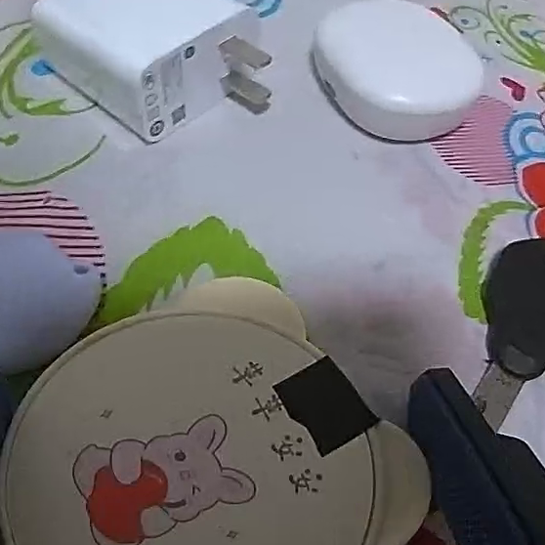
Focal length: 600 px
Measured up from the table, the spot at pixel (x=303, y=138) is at 0.0 centimetres.
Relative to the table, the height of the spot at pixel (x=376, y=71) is 1.6 centimetres.
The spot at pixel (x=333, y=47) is 1.6 centimetres above the table.
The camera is 11.9 centimetres above the table.
